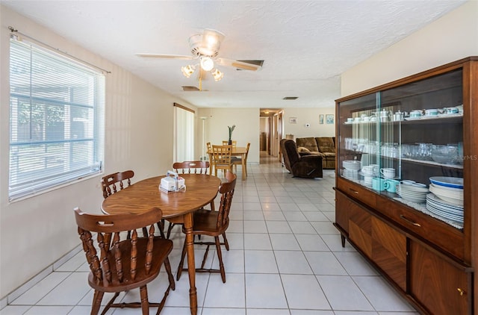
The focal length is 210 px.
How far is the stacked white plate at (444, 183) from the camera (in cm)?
129.9
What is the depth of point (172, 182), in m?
1.885
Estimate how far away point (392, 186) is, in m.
1.716
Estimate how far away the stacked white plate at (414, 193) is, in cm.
148.4
